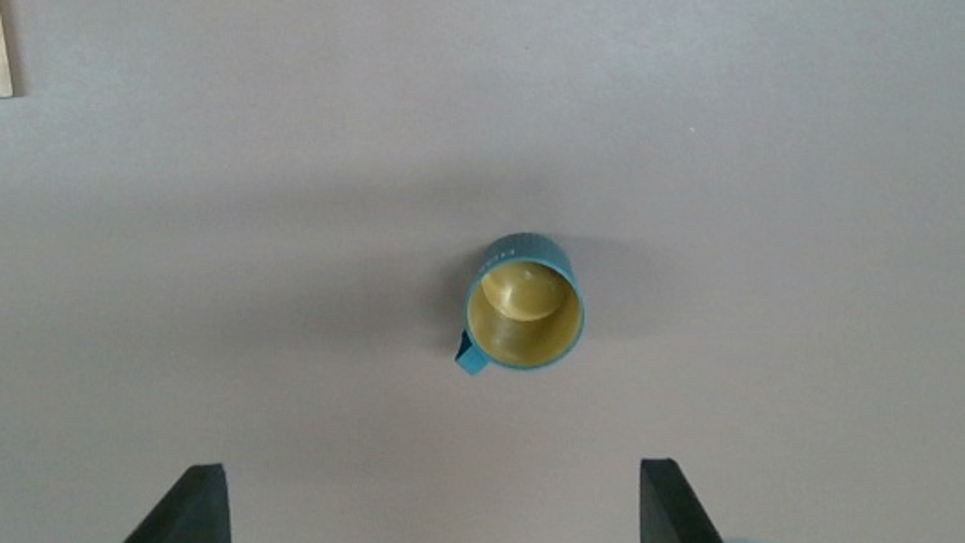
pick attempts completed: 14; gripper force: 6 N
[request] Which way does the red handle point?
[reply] The handle isn't red; it's blue, and it points toward the lower left.
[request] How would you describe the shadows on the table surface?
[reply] Soft and diffuse
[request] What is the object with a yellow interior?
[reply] It is a mug.
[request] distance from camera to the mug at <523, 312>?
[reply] Roughly 56.8 cm.
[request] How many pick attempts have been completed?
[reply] 14 pick attempts have been completed.
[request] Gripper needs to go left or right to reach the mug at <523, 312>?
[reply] My answer: right.
